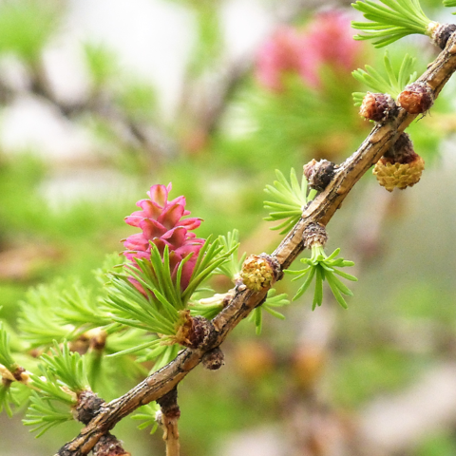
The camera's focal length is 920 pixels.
what is distance of the pink larch cone @ (164, 231) to the camera
Round it. Write numbers in words.
twelve centimetres
Is the spot at pixel (68, 372) at less than 30 centimetres from the camera? Yes or no?
yes
how far the pink larch cone @ (164, 231) from the spot at pixel (324, 262)
Round it. Write numbers in words.
two centimetres
What is the distance between the camera and the spot at pixel (74, 387)? Round it. Write numbers in words.
twelve centimetres
I'd like to know the distance between the spot at pixel (310, 235) and the spot at pixel (68, 372). Round it. Write numbers in words.
four centimetres
Depth reading at the spot at pixel (310, 235)? Round it. Write numbers in words.
twelve centimetres
